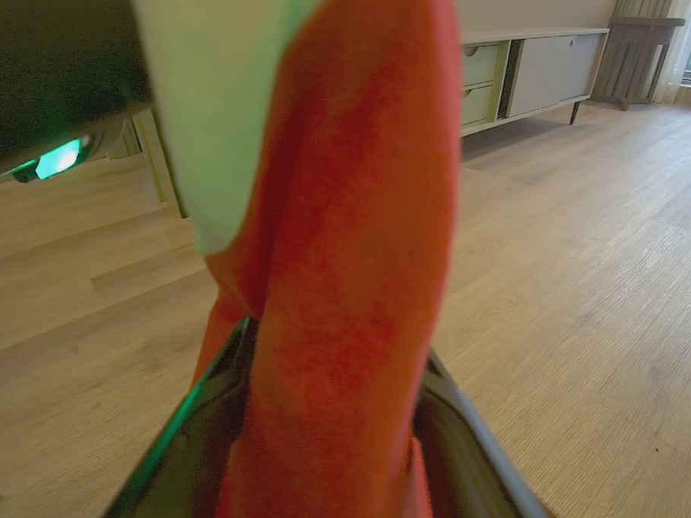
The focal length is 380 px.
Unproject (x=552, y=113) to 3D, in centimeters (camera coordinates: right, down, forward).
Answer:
(141.8, -100.1, 267.1)

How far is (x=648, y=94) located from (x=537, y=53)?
70.74 inches

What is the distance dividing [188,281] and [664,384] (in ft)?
3.667

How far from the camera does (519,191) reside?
153.3cm

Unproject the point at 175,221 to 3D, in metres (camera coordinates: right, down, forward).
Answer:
(-0.646, -0.141, 1.396)

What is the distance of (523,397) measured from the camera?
0.710 meters

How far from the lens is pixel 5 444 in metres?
0.637

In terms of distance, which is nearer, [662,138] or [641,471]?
[641,471]

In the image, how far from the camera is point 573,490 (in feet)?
1.854

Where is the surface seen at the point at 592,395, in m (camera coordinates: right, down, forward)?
(0.454, 0.252, 0.711)

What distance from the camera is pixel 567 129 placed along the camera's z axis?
2318 millimetres

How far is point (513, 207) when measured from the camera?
1.410 m

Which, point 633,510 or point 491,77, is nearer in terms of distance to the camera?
point 633,510

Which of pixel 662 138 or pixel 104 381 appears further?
pixel 662 138

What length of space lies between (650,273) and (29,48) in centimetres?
132.5

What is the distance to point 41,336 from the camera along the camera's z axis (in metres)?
0.876

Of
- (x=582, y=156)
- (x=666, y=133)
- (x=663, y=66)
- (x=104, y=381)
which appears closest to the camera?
(x=104, y=381)

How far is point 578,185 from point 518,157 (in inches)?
14.62

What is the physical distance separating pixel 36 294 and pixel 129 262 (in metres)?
0.263

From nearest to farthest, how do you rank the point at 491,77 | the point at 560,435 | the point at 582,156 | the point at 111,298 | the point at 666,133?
the point at 560,435, the point at 111,298, the point at 491,77, the point at 582,156, the point at 666,133

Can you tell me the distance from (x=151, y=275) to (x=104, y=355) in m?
0.325

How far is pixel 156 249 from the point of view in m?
1.225

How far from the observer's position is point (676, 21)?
2527 mm
